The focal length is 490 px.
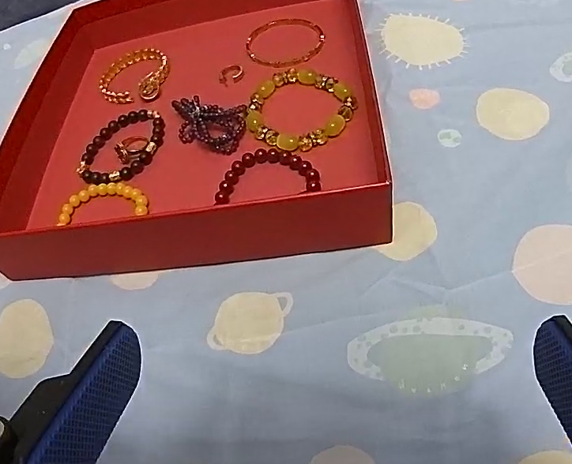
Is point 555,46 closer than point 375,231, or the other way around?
point 375,231

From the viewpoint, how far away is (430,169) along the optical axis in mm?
259

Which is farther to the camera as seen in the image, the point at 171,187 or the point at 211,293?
the point at 171,187

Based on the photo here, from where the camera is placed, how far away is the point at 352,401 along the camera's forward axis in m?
0.205

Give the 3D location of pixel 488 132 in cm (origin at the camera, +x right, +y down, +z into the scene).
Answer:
(11.8, -5.8, 26.4)

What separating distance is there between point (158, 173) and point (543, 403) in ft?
0.824

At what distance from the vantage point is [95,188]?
300mm

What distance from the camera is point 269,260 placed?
25.1 centimetres

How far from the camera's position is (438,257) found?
23.1 cm

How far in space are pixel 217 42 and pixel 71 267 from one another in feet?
0.695

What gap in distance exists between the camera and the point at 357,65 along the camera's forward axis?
12.41 inches

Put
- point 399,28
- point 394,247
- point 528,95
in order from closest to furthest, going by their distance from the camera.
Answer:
point 394,247 → point 528,95 → point 399,28

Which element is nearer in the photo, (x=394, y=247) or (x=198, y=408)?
(x=198, y=408)

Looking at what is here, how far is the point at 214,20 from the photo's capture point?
0.384 meters

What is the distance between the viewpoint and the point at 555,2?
318 millimetres

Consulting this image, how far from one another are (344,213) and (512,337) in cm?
9.5

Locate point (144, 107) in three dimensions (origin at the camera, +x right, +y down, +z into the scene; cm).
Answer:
(-10.5, -8.9, 34.2)

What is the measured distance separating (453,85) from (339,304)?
16.2 centimetres

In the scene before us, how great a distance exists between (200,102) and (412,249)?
0.606ft

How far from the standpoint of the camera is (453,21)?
12.83 inches

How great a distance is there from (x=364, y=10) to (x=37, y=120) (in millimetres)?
260

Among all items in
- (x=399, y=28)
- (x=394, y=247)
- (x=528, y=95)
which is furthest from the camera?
(x=399, y=28)

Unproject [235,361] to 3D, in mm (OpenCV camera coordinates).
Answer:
(-25, 62, 227)
